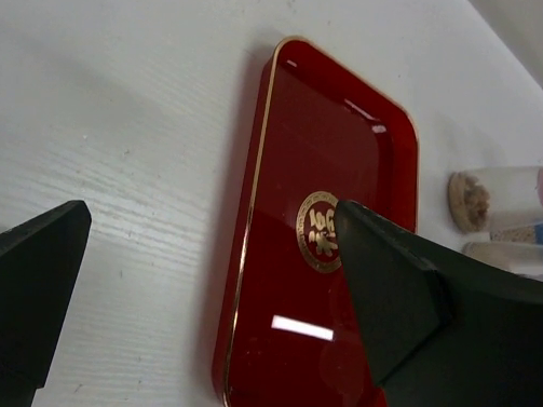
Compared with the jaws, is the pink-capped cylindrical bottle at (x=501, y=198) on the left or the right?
That's right.
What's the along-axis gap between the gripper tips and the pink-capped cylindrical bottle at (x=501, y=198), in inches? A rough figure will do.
About 5 in, forward only.
